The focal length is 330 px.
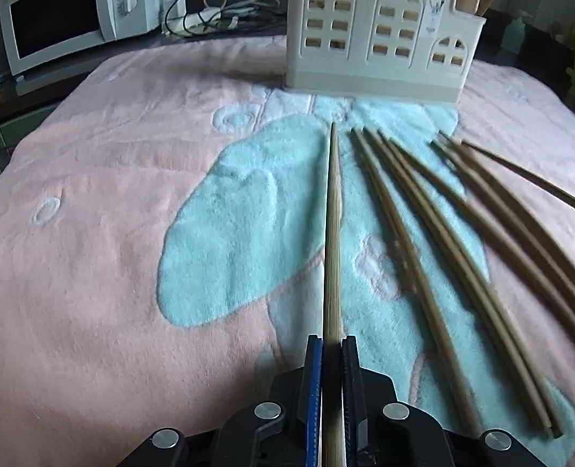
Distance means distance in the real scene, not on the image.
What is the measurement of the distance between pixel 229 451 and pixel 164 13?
0.832 m

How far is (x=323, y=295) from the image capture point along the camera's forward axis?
0.154m

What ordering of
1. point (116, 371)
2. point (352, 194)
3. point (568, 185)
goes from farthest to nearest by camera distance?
point (568, 185) > point (352, 194) > point (116, 371)

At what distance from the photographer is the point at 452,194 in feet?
0.653

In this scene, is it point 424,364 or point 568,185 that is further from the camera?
point 568,185

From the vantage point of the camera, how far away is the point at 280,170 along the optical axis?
21.6cm

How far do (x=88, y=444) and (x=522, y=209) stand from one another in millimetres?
293

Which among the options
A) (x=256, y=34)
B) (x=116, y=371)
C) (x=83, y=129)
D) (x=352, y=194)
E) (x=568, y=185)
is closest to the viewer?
(x=116, y=371)

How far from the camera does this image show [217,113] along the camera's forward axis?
27.3 cm

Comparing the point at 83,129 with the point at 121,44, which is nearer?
the point at 83,129

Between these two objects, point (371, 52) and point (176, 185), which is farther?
point (371, 52)

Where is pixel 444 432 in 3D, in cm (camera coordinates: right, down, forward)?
(3.7, 4.8, 6.3)

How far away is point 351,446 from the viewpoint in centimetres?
6.7

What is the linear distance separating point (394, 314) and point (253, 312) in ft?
0.215

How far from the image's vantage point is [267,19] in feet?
2.182

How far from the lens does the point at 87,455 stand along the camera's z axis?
0.315 ft

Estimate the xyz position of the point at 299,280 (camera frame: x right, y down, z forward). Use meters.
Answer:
(0.006, 0.023, 0.159)

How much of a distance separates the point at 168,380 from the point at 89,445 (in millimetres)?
49

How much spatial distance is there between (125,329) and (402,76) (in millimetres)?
310

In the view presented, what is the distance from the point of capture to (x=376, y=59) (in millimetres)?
275

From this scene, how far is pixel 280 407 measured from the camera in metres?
0.078

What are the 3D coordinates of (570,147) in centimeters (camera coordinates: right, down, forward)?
(33.7, -11.7, 28.4)

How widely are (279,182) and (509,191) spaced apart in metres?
0.170
